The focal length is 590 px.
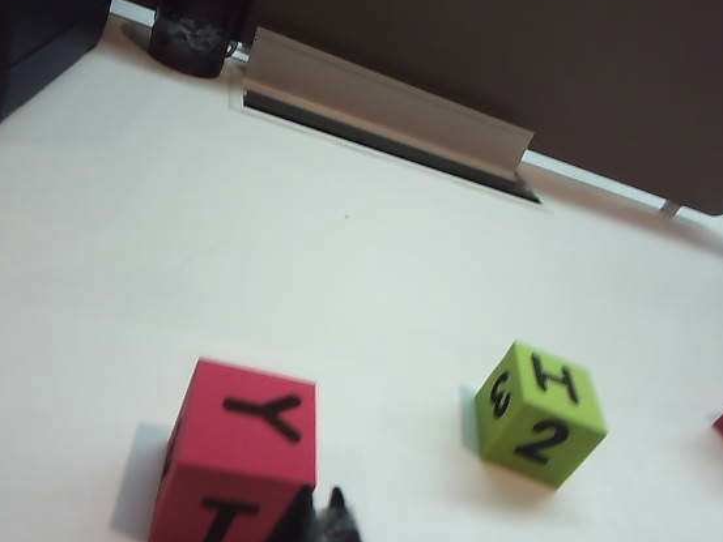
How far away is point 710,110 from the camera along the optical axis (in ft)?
2.659

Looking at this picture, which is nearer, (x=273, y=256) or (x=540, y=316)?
(x=273, y=256)

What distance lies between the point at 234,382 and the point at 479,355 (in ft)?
0.724

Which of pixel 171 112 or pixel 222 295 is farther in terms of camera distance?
pixel 171 112

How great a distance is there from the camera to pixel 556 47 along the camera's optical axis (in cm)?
73.0

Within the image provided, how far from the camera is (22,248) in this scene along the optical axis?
1.064ft

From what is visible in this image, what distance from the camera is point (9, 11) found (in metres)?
0.363

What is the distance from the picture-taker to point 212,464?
0.205m

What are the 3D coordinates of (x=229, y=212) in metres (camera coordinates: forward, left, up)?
(0.436, 0.096, 0.043)

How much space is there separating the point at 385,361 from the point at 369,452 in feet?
0.246

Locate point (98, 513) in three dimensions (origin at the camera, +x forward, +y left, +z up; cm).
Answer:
(22.9, 10.0, -9.2)

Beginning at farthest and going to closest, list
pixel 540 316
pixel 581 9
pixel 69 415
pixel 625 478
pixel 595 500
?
pixel 581 9, pixel 540 316, pixel 625 478, pixel 595 500, pixel 69 415

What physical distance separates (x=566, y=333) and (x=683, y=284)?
11.82 inches

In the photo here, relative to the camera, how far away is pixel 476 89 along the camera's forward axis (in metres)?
0.752

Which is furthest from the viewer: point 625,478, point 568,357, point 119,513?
point 568,357

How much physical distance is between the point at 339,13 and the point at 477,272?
0.358m

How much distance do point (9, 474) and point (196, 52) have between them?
48.2cm

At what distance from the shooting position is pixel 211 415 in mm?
220

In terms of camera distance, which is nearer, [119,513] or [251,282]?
[119,513]

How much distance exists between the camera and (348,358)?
1.169ft

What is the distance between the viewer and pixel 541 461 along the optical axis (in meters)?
0.328

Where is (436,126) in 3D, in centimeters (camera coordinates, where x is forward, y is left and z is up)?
(74.0, -9.3, 18.1)
